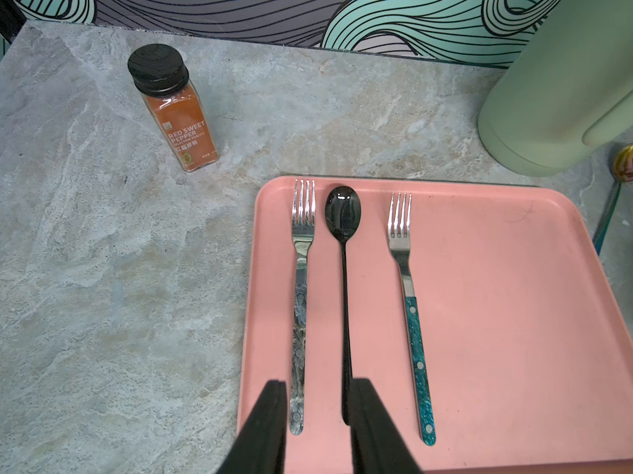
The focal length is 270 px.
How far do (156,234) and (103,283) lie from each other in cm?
6.0

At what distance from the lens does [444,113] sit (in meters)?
0.37

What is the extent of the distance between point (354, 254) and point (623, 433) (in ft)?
0.94

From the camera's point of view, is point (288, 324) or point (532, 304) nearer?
point (288, 324)

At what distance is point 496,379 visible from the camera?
0.805ft

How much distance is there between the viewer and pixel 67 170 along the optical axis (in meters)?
0.29

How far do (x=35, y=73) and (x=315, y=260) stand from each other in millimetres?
422

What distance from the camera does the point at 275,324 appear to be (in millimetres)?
247

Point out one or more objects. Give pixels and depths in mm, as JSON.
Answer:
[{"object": "red pepper bottle", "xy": [173, 111], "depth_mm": 236}, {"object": "teal-handled fork", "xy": [410, 313], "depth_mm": 255}, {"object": "pink tray", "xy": [497, 313], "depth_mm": 269}, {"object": "black spoon", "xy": [343, 214], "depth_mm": 279}, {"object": "grey-handled fork", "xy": [302, 253], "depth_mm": 272}]

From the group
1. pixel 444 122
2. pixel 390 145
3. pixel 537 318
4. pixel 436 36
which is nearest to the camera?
pixel 537 318

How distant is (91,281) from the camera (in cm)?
24.9

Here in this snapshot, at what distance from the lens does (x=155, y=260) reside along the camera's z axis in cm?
26.1

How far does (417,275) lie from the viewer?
0.28m

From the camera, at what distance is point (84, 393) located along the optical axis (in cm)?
21.7

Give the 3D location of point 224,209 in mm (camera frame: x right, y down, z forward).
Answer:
(-99, -28, 288)

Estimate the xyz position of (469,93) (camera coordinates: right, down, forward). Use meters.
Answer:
(0.228, -0.200, 0.394)

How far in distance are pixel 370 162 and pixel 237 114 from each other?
0.18m

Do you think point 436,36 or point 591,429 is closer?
point 591,429
